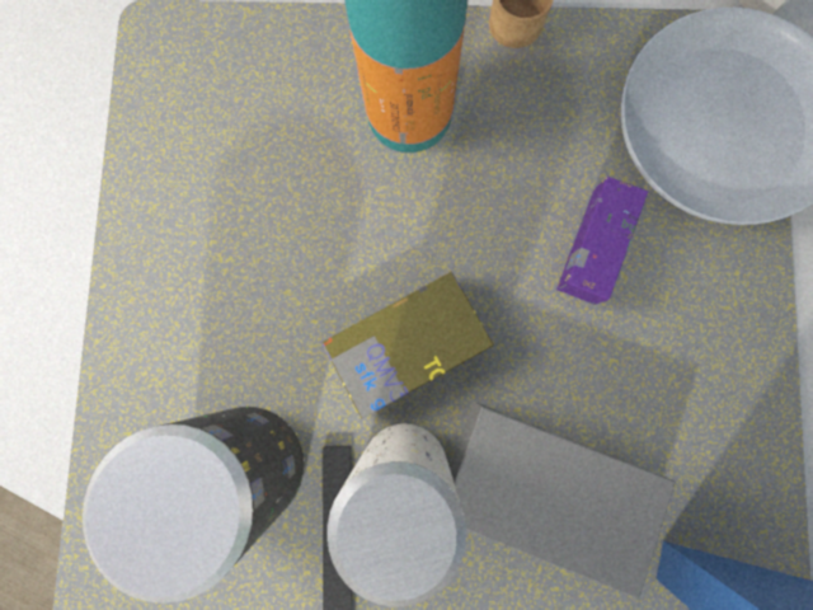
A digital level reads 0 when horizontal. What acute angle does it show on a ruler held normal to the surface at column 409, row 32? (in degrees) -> 27
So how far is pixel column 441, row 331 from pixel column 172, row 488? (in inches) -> 6.4
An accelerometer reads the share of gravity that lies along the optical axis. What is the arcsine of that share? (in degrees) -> 83
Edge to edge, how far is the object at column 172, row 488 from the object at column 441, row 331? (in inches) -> 1.7
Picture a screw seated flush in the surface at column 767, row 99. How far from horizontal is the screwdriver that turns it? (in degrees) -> 90
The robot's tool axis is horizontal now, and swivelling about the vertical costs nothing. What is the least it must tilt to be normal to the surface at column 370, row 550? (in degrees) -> 90
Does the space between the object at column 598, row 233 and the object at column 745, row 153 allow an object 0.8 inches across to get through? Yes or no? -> No
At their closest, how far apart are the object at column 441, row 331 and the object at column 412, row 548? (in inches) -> 0.5
